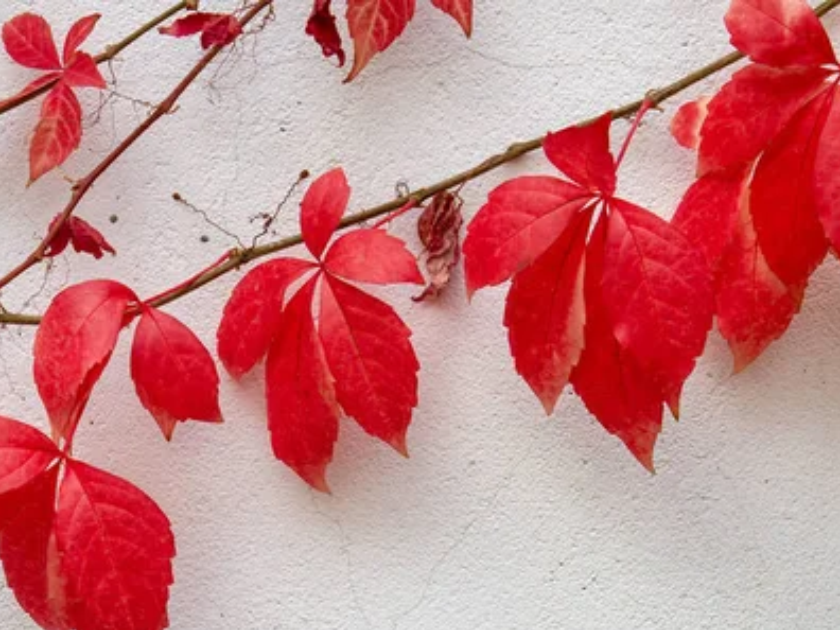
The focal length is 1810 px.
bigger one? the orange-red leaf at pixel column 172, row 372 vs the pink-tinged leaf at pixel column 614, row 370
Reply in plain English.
The pink-tinged leaf is the bigger object.

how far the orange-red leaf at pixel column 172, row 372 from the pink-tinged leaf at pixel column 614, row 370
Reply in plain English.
It's about 16.7 cm.

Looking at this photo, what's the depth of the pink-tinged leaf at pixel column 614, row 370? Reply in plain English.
Roughly 67.6 cm from the viewpoint.

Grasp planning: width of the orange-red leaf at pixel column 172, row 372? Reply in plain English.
3.1 cm or so.

